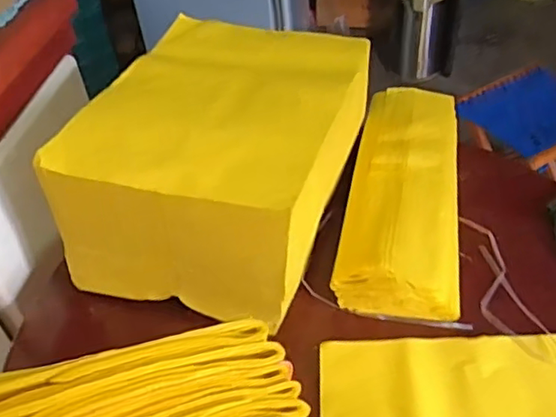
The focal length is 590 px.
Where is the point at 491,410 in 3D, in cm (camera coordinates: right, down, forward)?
(21.1, 20.0, 57.8)

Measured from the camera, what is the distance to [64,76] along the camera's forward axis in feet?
2.754

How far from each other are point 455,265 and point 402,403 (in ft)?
0.587

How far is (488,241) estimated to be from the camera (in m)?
0.731

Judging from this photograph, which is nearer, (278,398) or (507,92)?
(278,398)

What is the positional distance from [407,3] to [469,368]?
1424mm

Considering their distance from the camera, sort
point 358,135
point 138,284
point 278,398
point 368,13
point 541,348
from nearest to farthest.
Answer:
point 278,398 < point 541,348 < point 138,284 < point 358,135 < point 368,13

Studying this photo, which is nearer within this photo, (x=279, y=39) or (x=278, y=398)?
(x=278, y=398)

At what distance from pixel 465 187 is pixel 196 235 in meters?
0.407

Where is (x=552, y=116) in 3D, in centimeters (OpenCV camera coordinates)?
(57.9, -19.4, 122.8)

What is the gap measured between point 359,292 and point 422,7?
133.9 centimetres

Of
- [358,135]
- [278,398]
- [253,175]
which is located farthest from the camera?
[358,135]

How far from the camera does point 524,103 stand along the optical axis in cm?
128.3

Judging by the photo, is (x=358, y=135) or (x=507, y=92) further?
(x=507, y=92)

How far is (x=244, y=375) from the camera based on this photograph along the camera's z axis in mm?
211

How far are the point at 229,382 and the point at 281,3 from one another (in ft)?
4.179

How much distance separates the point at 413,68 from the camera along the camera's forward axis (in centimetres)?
191.1

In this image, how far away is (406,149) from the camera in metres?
0.759

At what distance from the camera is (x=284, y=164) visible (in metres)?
0.550

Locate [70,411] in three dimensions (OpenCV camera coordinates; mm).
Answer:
(-68, 66, 197)

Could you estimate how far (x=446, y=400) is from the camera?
586mm

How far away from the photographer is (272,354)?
8.56 inches

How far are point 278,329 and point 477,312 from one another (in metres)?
0.225
